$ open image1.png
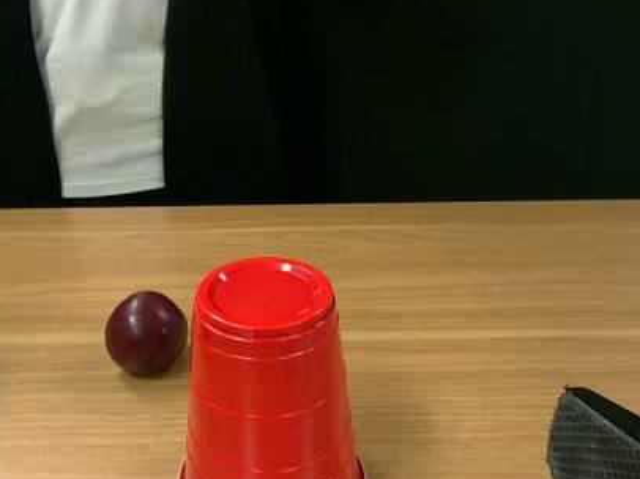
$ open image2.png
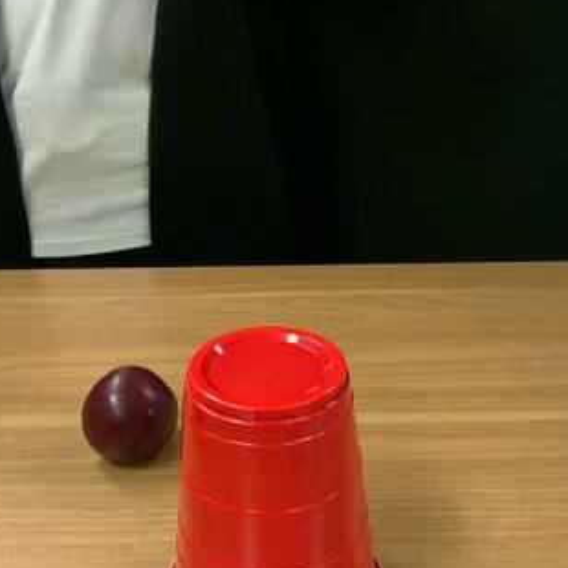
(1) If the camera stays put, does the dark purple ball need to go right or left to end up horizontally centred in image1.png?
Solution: right
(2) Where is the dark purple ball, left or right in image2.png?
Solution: left
